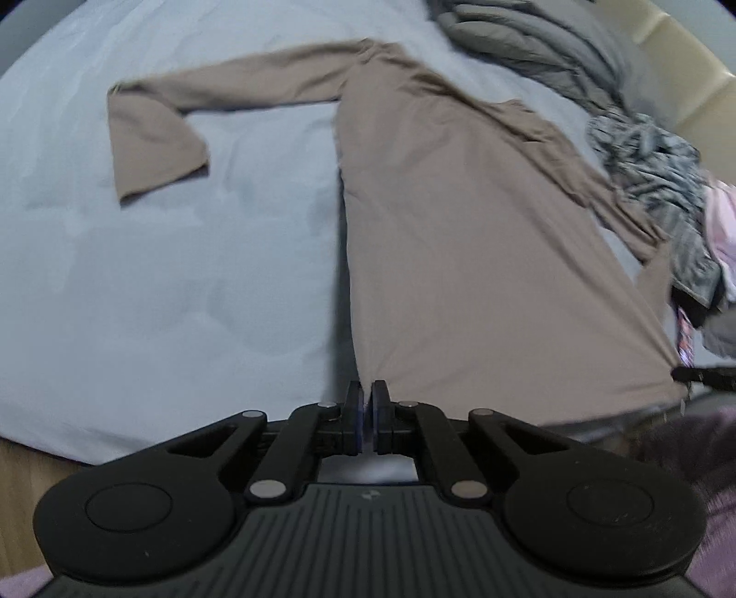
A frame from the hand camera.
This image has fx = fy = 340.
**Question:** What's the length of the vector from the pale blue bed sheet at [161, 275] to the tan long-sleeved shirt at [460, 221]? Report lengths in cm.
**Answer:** 27

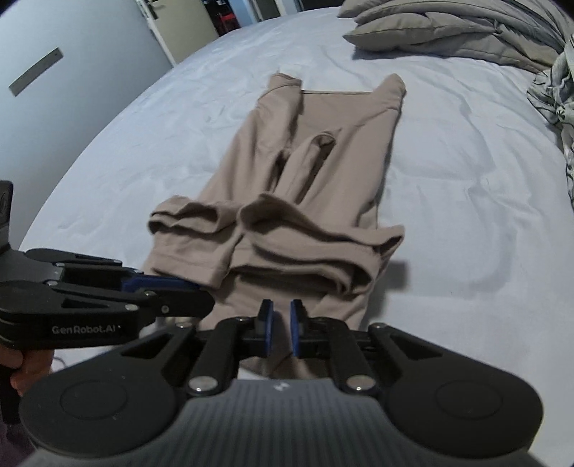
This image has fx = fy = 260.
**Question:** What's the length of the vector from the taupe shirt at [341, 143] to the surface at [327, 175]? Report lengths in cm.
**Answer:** 4

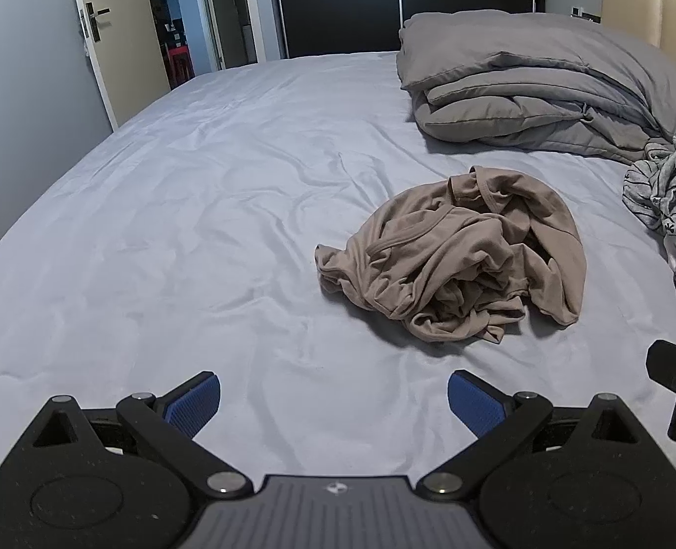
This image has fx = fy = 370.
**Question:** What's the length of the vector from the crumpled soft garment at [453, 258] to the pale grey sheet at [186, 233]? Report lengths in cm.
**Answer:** 34

